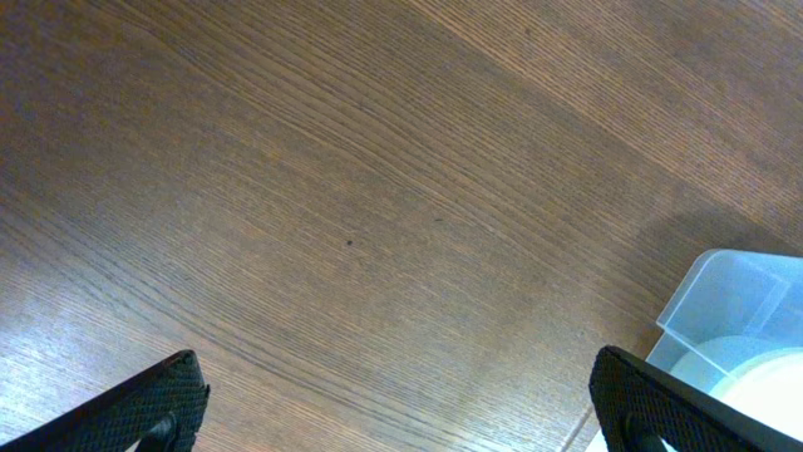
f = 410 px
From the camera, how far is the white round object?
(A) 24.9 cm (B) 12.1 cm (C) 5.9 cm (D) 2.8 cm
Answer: A
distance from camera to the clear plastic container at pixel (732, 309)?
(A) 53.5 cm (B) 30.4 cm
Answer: B
